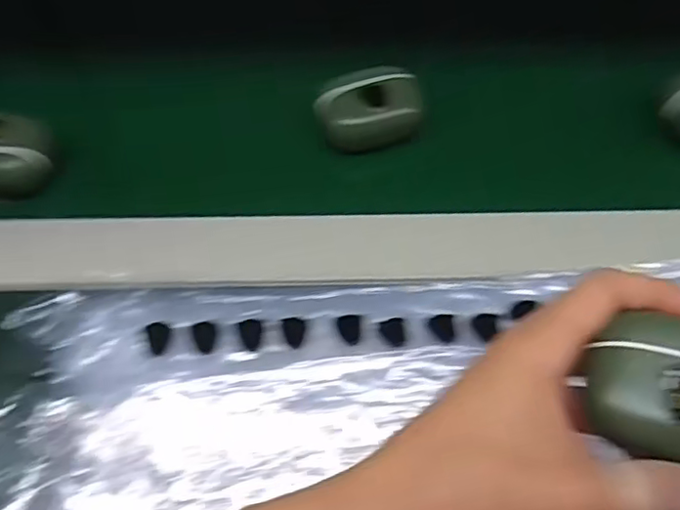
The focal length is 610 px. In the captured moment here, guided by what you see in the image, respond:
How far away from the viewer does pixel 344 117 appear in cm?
34.1

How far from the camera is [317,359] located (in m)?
0.286

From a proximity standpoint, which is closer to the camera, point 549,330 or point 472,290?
point 549,330

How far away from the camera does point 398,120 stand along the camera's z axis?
0.343 metres

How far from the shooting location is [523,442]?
174mm

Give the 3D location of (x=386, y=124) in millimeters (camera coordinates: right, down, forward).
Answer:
(26, -72, 341)

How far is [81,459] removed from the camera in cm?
26.5

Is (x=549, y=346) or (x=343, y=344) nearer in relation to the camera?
(x=549, y=346)

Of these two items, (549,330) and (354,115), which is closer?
(549,330)

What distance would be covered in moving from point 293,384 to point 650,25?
0.729 meters

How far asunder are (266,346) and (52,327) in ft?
0.353

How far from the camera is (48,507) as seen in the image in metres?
0.258

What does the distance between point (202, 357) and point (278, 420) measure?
0.047m

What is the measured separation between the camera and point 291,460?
10.40 inches

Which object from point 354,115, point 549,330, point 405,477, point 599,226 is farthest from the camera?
point 599,226

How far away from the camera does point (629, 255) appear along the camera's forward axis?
550 millimetres

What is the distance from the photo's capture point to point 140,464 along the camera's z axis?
26.1cm

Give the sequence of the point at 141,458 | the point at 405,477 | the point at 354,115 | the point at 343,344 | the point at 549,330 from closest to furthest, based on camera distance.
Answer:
the point at 405,477
the point at 549,330
the point at 141,458
the point at 343,344
the point at 354,115

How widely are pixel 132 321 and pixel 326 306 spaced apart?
0.094 m

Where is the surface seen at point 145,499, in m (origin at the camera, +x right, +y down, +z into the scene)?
(-0.080, 0.101, 0.253)

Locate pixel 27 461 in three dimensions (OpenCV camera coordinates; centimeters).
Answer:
(-13.7, 9.1, 26.9)

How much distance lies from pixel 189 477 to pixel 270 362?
60 mm

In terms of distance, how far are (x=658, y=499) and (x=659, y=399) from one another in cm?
3.0
